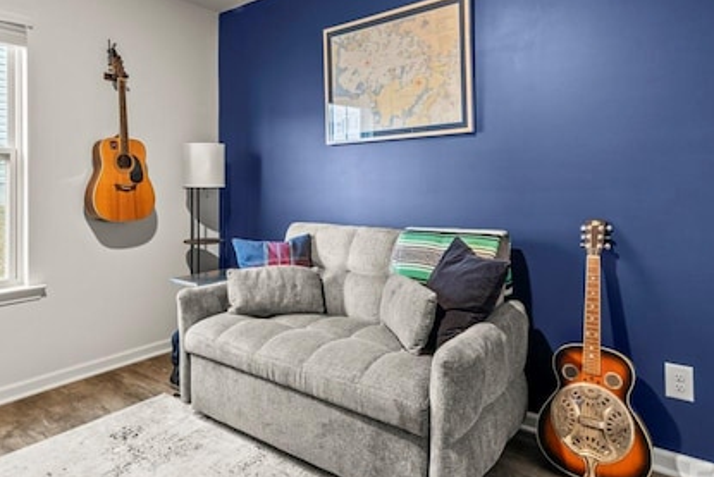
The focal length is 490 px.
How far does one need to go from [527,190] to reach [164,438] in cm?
209

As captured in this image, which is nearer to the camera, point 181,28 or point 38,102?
point 38,102

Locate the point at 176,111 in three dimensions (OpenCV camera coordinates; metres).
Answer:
(-1.34, -0.94, 3.46)

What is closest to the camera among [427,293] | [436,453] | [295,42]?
[436,453]

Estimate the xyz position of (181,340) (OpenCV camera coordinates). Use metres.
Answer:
(-0.92, 0.52, 2.53)

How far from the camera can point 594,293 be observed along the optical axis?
2148mm

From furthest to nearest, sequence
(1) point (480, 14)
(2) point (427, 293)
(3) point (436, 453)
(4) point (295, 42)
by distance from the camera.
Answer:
(4) point (295, 42)
(1) point (480, 14)
(2) point (427, 293)
(3) point (436, 453)

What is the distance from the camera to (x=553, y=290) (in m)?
2.44

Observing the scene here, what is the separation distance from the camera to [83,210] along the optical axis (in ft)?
9.75

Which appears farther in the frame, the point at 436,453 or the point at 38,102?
the point at 38,102

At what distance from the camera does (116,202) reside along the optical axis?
300 centimetres

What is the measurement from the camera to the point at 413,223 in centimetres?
286

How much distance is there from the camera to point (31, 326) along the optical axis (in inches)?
109

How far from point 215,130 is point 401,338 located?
2.51 metres

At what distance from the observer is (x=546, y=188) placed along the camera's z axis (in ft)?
7.96

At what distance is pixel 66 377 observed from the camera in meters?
2.94

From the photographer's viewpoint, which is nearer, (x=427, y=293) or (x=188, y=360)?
(x=427, y=293)

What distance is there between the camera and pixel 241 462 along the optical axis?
6.97 ft

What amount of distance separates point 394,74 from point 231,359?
5.88ft

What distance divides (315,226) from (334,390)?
1.26 m

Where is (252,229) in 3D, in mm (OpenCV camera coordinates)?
(-804, -73, 3677)

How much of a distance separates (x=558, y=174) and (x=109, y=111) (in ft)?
8.81

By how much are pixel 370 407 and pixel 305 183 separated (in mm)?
1832
